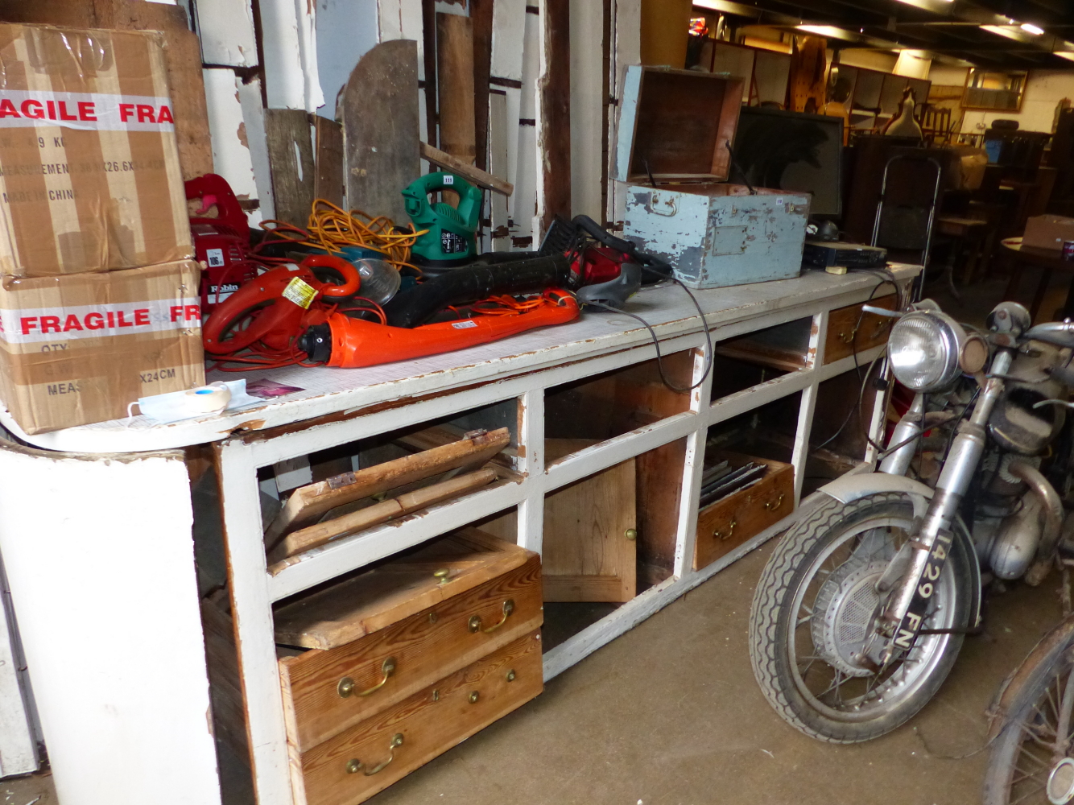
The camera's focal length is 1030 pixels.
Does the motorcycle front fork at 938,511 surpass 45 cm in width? no
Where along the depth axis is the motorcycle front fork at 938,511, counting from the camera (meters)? 2.310 m
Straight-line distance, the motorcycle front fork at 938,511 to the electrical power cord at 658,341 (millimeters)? 785 mm
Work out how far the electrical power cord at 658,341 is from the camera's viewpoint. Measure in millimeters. 2633 mm
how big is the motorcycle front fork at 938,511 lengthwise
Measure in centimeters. 74.8 cm
